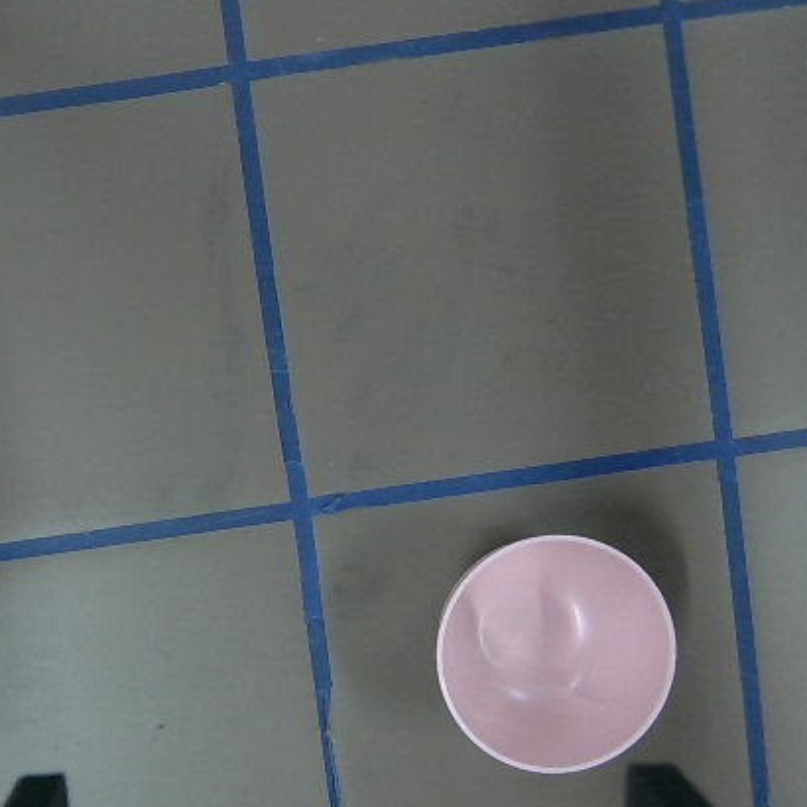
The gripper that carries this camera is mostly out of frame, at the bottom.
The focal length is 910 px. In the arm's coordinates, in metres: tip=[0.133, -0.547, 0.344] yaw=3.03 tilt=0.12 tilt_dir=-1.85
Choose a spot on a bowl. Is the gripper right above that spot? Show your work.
Bowl: pixel (556, 644)
Going straight down, the gripper lands at: (290, 575)
Gap right in the image ≈ 0.146 m
Gap up in the image ≈ -0.042 m
Image right, in the arm's axes = (cos(yaw), sin(yaw)) = (cos(3.03), sin(3.03)) = (-0.994, 0.111)
Image up, in the arm's axes = (-sin(yaw), cos(yaw)) = (-0.111, -0.994)
Move = gap right × image right + gap up × image up = 0.146 × (-0.994, 0.111) + (-0.042) × (-0.111, -0.994) = (-0.140, 0.058) m
Target = tip + move = (0.133, -0.547) + (-0.140, 0.058) = (-0.007, -0.489) m
Distance to move = √((-0.140)² + 0.058²) = 0.152 m
Lined up (within 0.02 m)? 0.152 ≥ 0.02, so no
